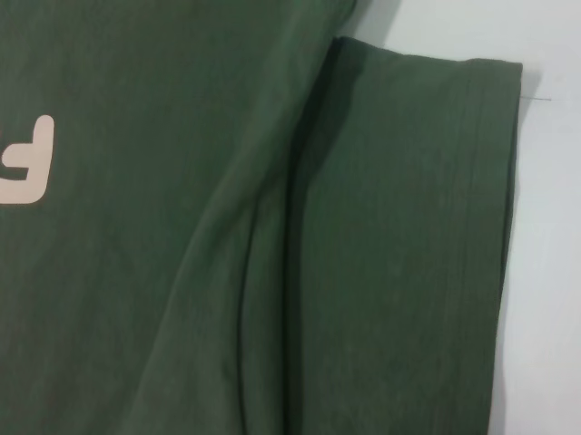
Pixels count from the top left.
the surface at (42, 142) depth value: 29.4 cm
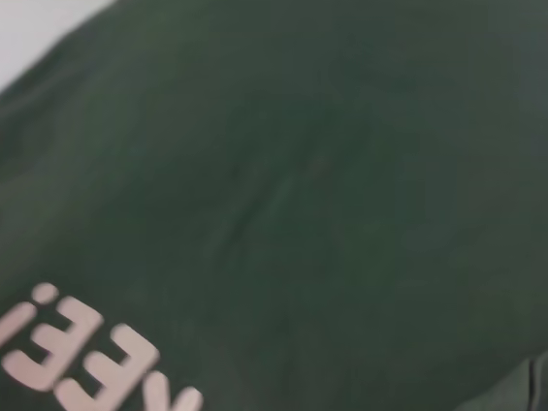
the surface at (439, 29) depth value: 48.4 cm
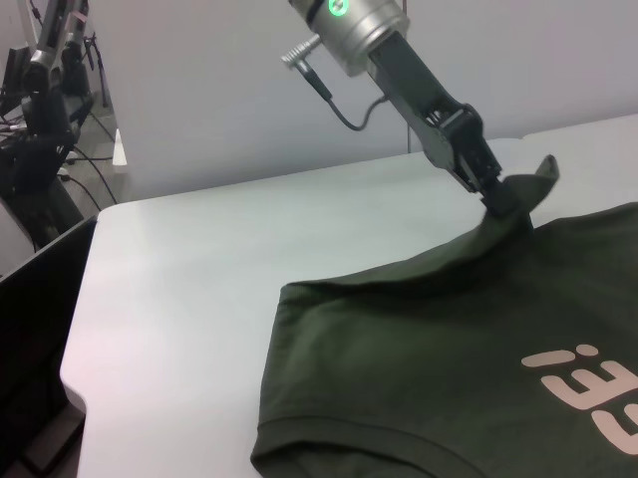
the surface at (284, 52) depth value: 80.6 cm
